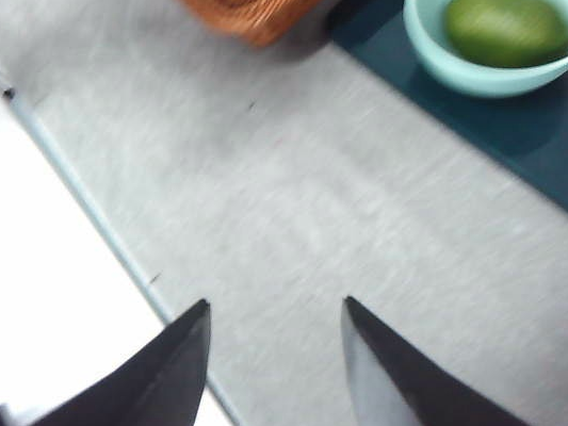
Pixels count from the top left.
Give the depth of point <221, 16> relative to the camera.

Roughly 35.1 cm

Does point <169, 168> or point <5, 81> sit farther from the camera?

Point <5, 81>

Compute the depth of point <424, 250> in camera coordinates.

Roughly 31.9 cm

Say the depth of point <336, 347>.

Roughly 31.1 cm

